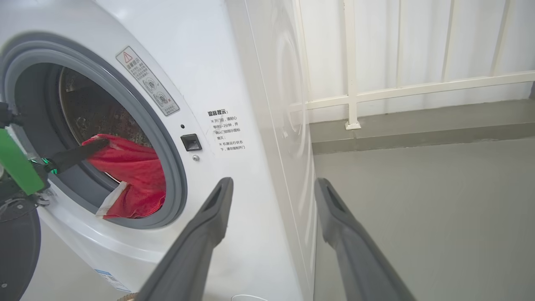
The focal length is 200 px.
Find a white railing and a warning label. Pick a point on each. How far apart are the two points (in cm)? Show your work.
White railing: at (355, 97), depth ≈ 93.9 cm
Warning label: at (127, 57), depth ≈ 21.9 cm
Gap in the image plane ≈ 58.2 cm
Depth gap = 93.9 - 21.9 = 72.0 cm
Total distance = sqrt(gap in the image plane^2 + depth gap^2) = sqrt(58.2^2 + 72.0^2) = 92.6 cm
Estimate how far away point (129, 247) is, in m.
0.423
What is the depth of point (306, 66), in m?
0.926
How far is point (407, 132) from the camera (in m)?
0.903
